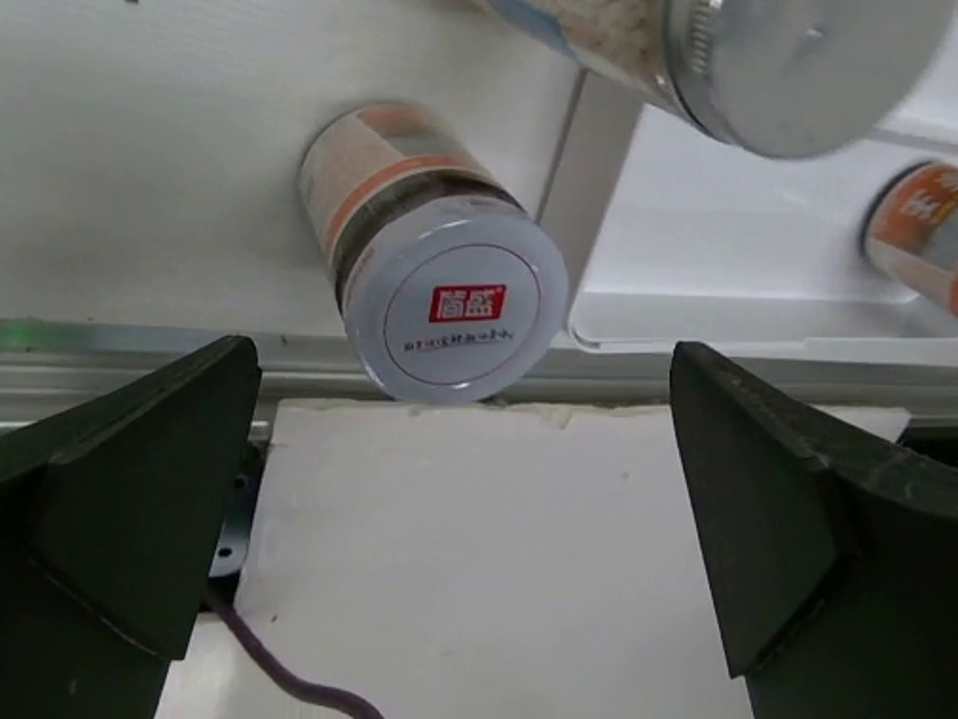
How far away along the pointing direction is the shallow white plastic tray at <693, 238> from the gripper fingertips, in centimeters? 14.5 cm
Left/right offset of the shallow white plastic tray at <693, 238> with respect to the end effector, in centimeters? 9.8 cm right
